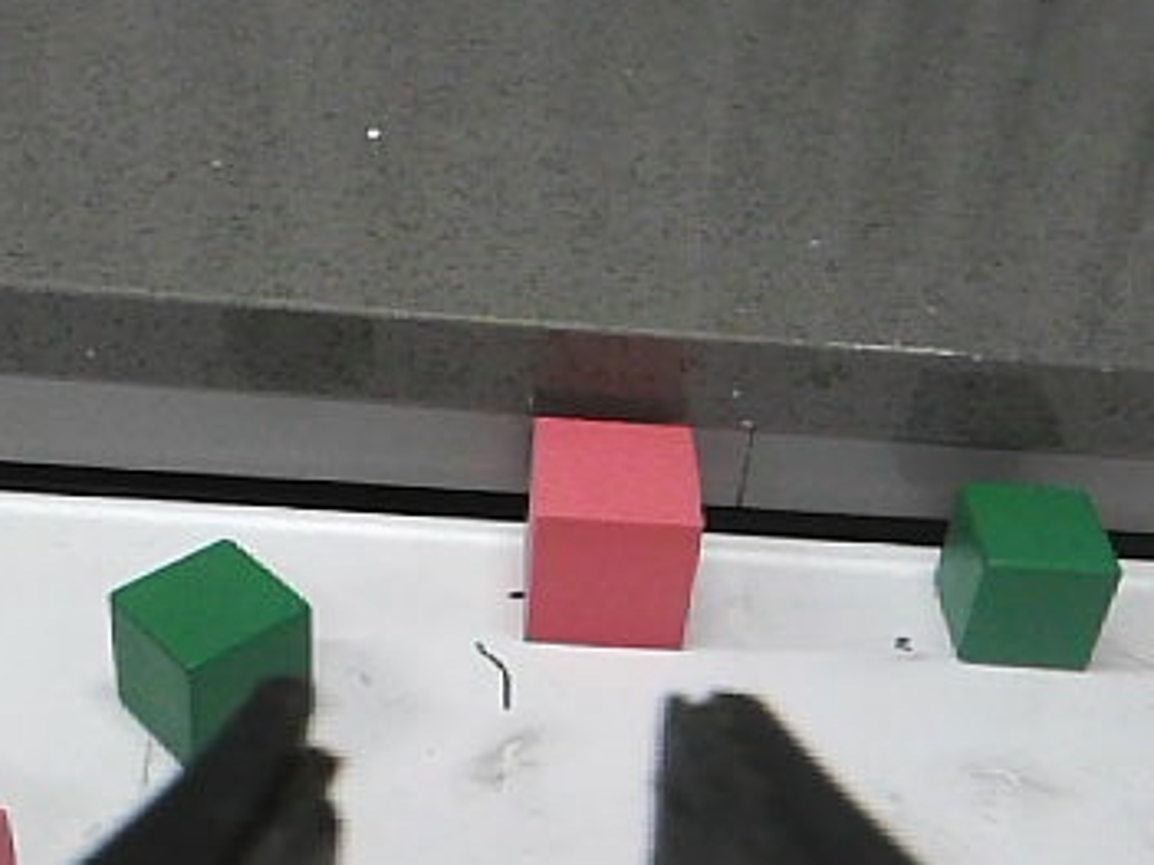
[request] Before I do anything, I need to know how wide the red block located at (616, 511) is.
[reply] 0.059 m.
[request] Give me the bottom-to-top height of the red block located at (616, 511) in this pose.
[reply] 0.061 m.
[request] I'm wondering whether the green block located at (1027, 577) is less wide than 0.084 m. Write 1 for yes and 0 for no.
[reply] 1
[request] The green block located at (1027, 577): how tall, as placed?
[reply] 0.050 m.
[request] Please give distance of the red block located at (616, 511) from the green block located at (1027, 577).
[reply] 0.150 m.
